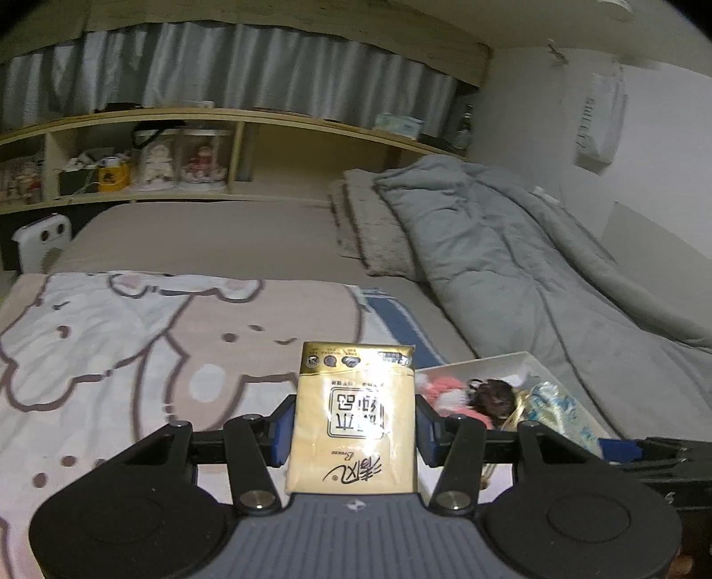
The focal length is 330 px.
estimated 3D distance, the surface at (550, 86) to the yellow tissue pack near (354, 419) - 145.4 centimetres
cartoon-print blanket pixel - (134, 348)
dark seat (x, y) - can't see any dark seat
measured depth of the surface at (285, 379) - 42.6 centimetres
